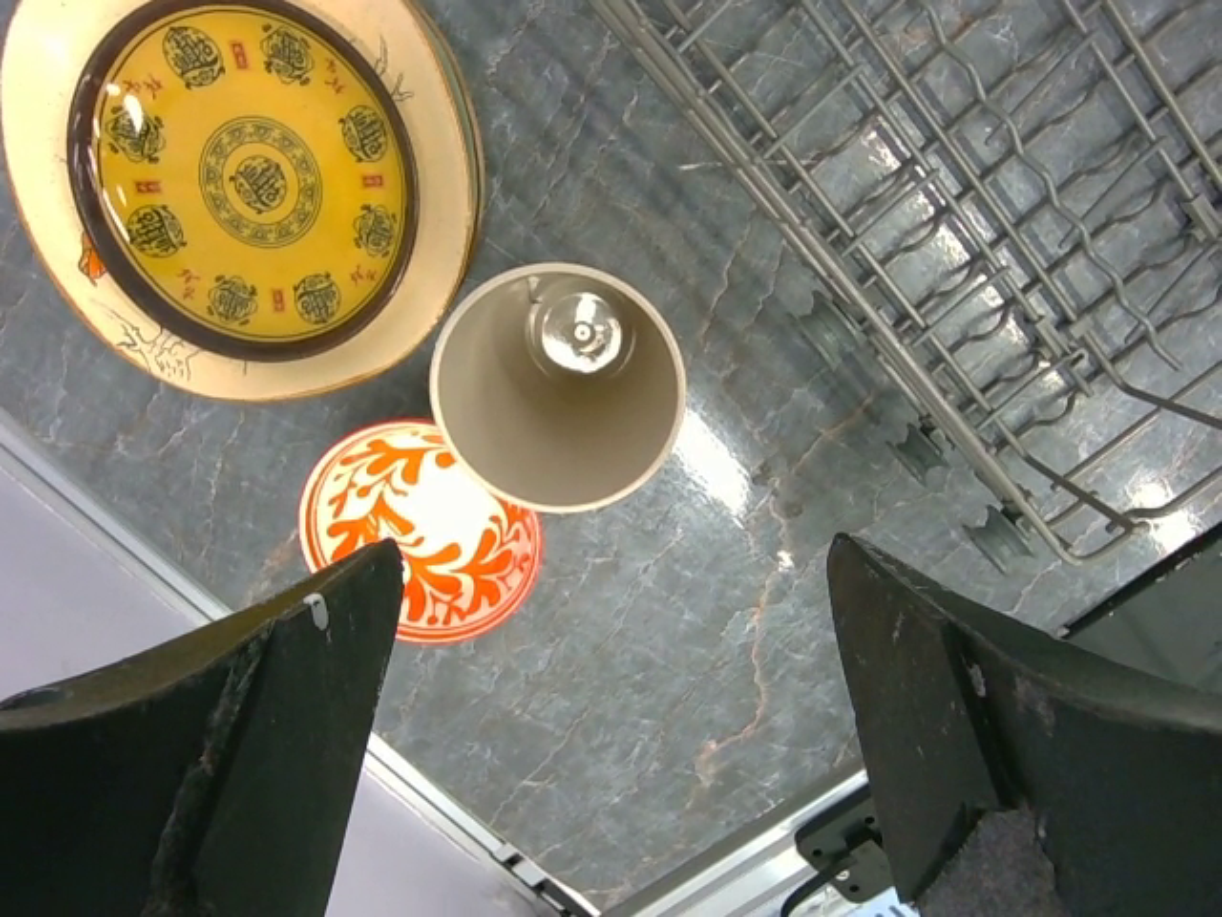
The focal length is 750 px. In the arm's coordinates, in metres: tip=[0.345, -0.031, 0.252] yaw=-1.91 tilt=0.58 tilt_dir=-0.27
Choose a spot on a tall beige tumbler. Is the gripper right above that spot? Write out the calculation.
Tall beige tumbler: at (556, 388)
Going straight down, the gripper lands at: (641, 359)
Gap right in the picture ≈ -0.043 m
Gap up in the picture ≈ -0.016 m
Picture right, in the arm's axes = (cos(yaw), sin(yaw)) = (cos(-1.91), sin(-1.91)) = (-0.333, -0.943)
Picture up, in the arm's axes = (-sin(yaw), cos(yaw)) = (0.943, -0.333)
Move = gap right × picture right + gap up × picture up = -0.043 × (-0.333, -0.943) + (-0.016) × (0.943, -0.333) = (-0.001, 0.046) m
Target = tip + move = (0.345, -0.031) + (-0.001, 0.046) = (0.344, 0.015) m
Length of the move = √((-0.001)² + 0.046²) = 0.046 m
Lined up (within 0.02 m)? 0.046 ≥ 0.02, so no
